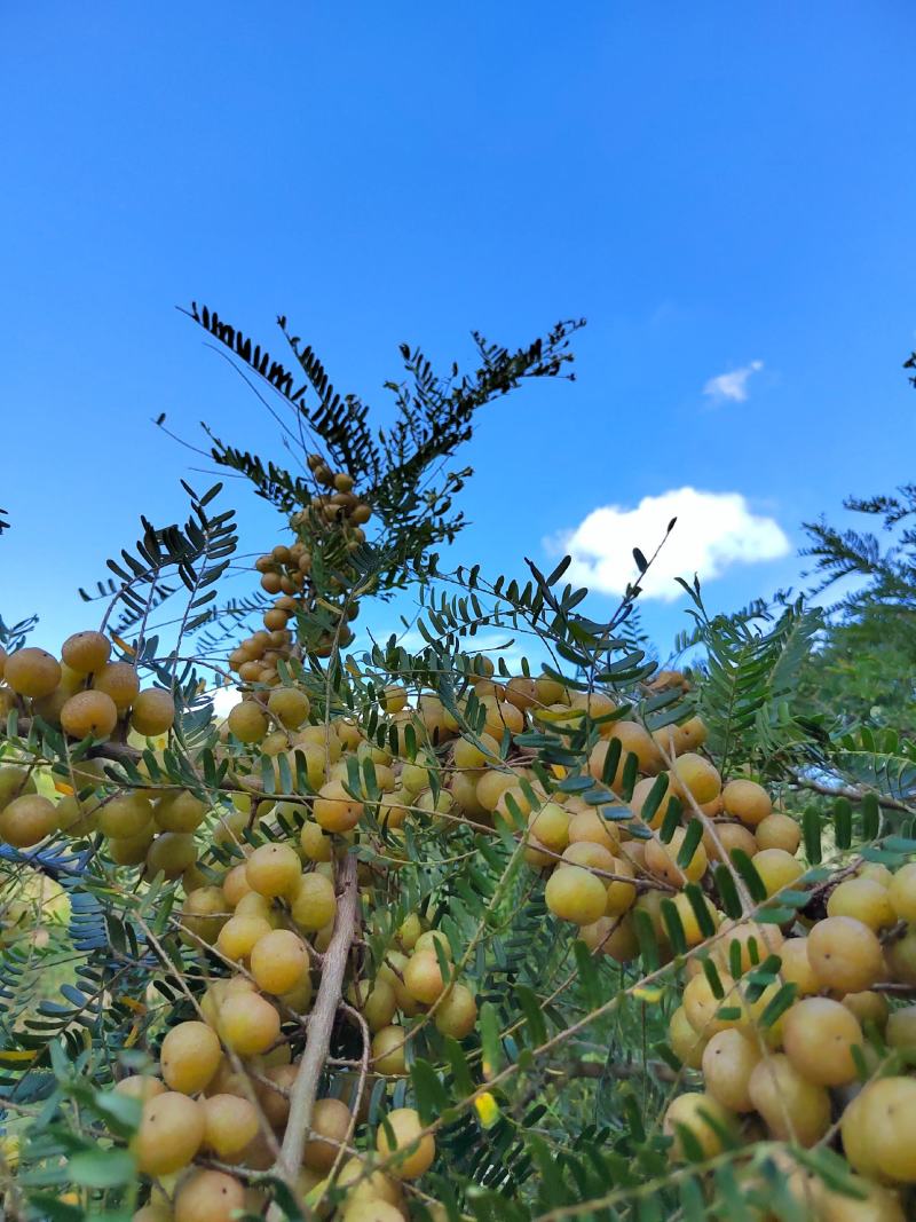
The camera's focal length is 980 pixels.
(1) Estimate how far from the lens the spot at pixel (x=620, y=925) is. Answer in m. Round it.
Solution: 0.31 m
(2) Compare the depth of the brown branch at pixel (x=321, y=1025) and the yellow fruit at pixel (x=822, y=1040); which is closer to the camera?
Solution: the yellow fruit
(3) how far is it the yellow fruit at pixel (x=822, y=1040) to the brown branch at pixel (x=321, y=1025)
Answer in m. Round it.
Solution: 0.15 m
